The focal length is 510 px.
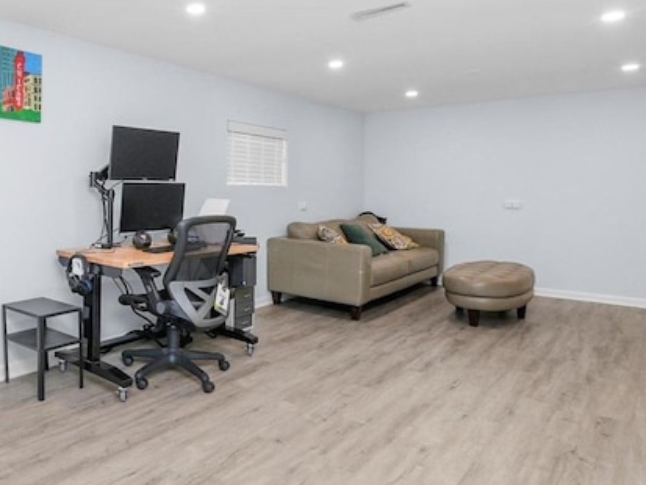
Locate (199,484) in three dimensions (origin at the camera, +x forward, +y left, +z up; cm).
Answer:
(233, 54, -104)

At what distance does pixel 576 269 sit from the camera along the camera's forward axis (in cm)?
589

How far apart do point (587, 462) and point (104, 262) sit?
9.49 feet

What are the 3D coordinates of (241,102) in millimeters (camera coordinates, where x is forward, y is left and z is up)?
(5172, 855, 1473)

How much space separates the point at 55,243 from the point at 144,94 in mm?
1422

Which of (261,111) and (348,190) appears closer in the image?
(261,111)

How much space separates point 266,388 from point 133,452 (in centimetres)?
99

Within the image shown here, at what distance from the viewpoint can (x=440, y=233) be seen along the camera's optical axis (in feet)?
21.6

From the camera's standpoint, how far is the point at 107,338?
161 inches

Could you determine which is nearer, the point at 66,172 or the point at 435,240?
the point at 66,172

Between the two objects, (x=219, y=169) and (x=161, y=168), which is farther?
(x=219, y=169)

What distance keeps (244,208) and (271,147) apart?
0.85 m

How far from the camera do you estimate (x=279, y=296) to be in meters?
5.73

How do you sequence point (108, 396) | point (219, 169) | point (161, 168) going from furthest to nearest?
point (219, 169)
point (161, 168)
point (108, 396)

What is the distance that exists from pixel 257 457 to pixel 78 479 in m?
0.79

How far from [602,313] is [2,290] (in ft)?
17.6

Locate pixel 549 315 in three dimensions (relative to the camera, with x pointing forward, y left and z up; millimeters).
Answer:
(5277, -2295, -716)

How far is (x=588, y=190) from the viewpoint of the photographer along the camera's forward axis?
18.8 feet

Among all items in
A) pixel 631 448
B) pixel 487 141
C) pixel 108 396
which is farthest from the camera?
pixel 487 141

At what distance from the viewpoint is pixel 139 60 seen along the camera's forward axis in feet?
13.5

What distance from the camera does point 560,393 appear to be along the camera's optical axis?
3353mm

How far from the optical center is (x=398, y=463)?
2.52m

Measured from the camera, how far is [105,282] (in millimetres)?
4070
